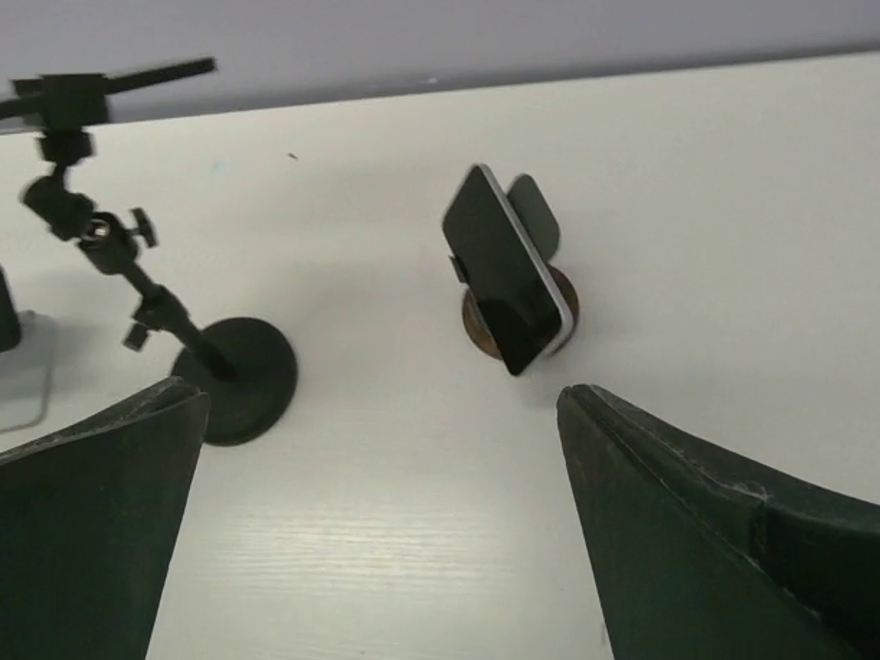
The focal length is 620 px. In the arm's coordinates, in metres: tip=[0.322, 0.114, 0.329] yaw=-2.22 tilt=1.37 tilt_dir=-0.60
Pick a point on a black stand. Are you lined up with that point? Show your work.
Black stand: at (236, 358)
Spot straight below the gripper: (482, 553)
Offset right in the picture ≈ -0.192 m
Offset up in the picture ≈ 0.153 m
Picture right, in the arm's axes = (cos(yaw), sin(yaw)) = (cos(-2.22), sin(-2.22)) = (-0.605, -0.797)
Picture up, in the arm's axes = (-sin(yaw), cos(yaw)) = (0.797, -0.605)
Move = offset right × picture right + offset up × picture up = -0.192 × (-0.605, -0.797) + 0.153 × (0.797, -0.605) = (0.238, 0.060) m
Goal = tip + move = (0.322, 0.114) + (0.238, 0.060) = (0.560, 0.174) m
Length of the move = √(0.238² + 0.060²) = 0.245 m
Lined up (within 0.02 m)? 0.245 ≥ 0.02, so no
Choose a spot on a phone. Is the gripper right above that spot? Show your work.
Phone: at (500, 264)
Spot straight below the gripper: (482, 553)
Offset right in the picture ≈ 0.030 m
Offset up in the picture ≈ 0.174 m
Picture right, in the arm's axes = (cos(yaw), sin(yaw)) = (cos(-2.22), sin(-2.22)) = (-0.605, -0.797)
Picture up, in the arm's axes = (-sin(yaw), cos(yaw)) = (0.797, -0.605)
Move = offset right × picture right + offset up × picture up = 0.030 × (-0.605, -0.797) + 0.174 × (0.797, -0.605) = (0.121, -0.129) m
Goal = tip + move = (0.322, 0.114) + (0.121, -0.129) = (0.443, -0.015) m
Length of the move = √(0.121² + (-0.129)²) = 0.177 m
Lined up (within 0.02 m)? 0.177 ≥ 0.02, so no
